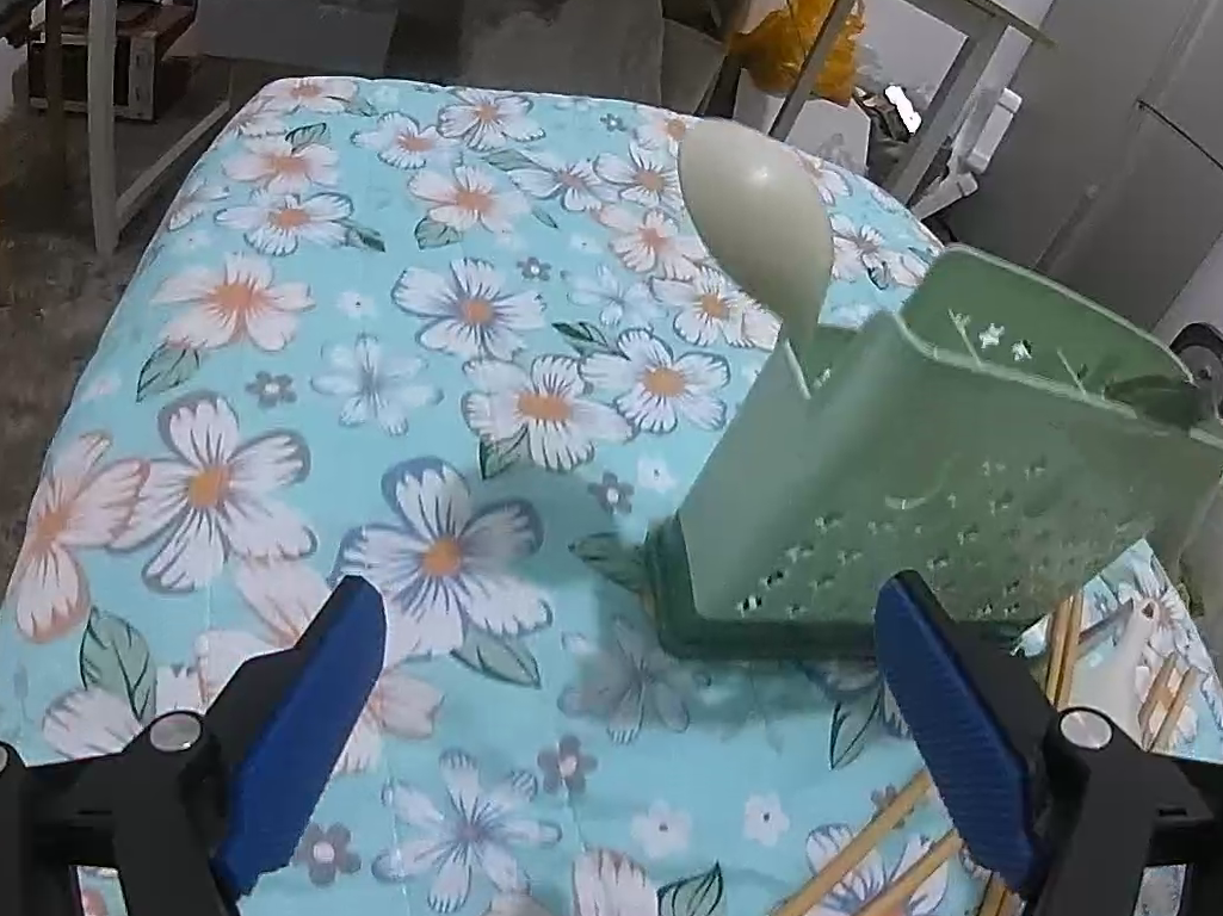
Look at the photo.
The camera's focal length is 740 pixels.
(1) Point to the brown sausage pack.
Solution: Not in view.
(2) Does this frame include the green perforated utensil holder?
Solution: Yes.
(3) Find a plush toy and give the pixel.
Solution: Not in this picture.
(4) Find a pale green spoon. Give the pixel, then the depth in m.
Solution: x=754, y=214, 0.19 meters
